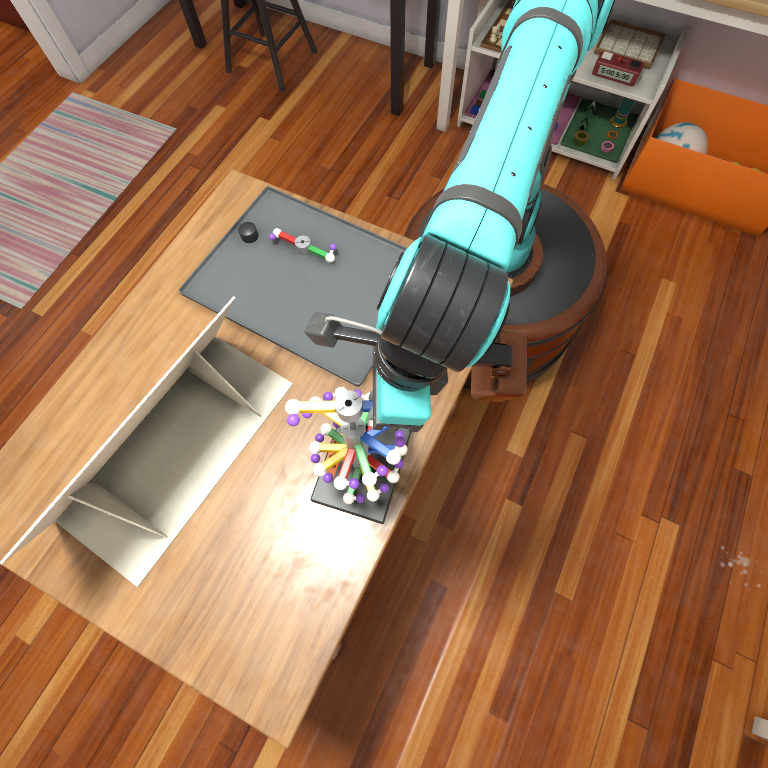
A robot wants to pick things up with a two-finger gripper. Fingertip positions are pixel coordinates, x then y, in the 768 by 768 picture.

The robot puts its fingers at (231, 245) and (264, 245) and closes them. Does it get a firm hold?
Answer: No

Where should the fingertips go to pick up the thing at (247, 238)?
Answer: [[237, 239], [262, 230]]

